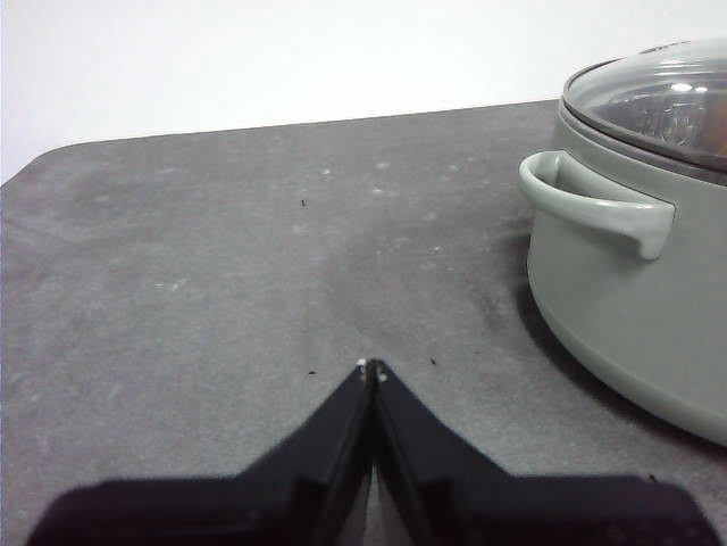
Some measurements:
[INFO] true distance the pot at (636, 273) to point (511, 316): 124 mm
[INFO] more remote of the pot at (636, 273) and point (613, 51): point (613, 51)
[INFO] point (403, 465) observed depth: 82 mm
[INFO] point (535, 66) camera range: 764 mm
[INFO] closer to camera (point (418, 257) vs point (511, 316)): point (511, 316)
[INFO] depth at point (114, 308): 375 mm
[INFO] viewer distance to point (293, 106): 737 mm
[INFO] real distance point (403, 465) to point (613, 51): 852 mm
